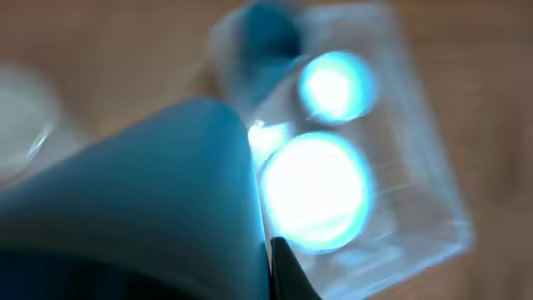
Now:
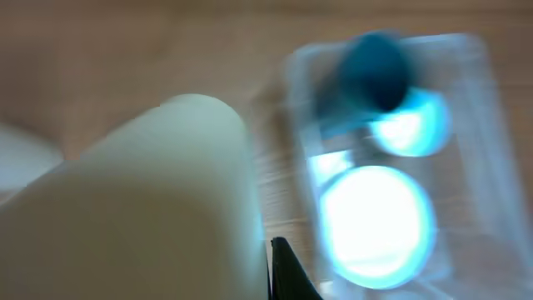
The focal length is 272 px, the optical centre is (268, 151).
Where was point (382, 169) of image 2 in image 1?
[320, 136]
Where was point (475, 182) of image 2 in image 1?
[407, 146]
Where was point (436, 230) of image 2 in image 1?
[377, 191]
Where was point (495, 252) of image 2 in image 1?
[430, 207]
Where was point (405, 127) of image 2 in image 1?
[336, 94]
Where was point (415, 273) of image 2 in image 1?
[362, 235]
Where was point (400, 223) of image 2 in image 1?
[343, 187]
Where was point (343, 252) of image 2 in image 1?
[290, 220]
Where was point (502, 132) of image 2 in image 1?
[424, 100]
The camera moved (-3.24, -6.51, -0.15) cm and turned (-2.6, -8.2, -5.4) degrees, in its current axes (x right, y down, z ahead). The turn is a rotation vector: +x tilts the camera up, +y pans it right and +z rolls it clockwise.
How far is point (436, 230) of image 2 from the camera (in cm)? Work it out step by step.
In image 1: (377, 191)
Lens distortion: small
Without the rotation = (377, 191) rotated by (2.6, 8.2, 5.4) degrees = (420, 193)
Parallax in y = 193 - 230 = -37 px
Pixels from centre = 193 - 151 = 42 px
Depth = (focal length * move down - pixels from centre * move ahead) / parallax = (272 * (-6.51) - 42 * (-0.15)) / (-37) = (-1770.72 - (-6.3)) / (-37) = -1764.42 / (-37) = 47.7 cm
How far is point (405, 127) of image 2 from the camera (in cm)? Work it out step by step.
In image 1: (336, 94)
Lens distortion: small
Without the rotation = (336, 94) rotated by (2.6, 8.2, 5.4) degrees = (386, 87)
Parallax in y = 87 - 127 = -40 px
Pixels from centre = 87 - 151 = -64 px
Depth = (focal length * move down - pixels from centre * move ahead) / parallax = (272 * (-6.51) - (-64) * (-0.15)) / (-40) = (-1770.72 - 9.6) / (-40) = -1780.32 / (-40) = 44.5 cm
